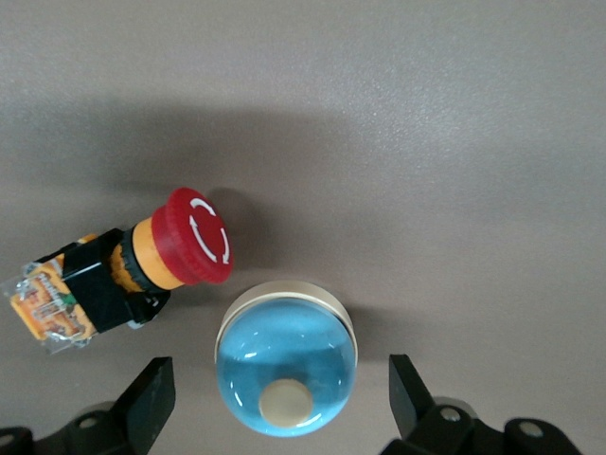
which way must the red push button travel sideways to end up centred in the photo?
right

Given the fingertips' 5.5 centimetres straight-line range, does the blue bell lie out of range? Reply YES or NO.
NO

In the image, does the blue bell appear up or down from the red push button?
down

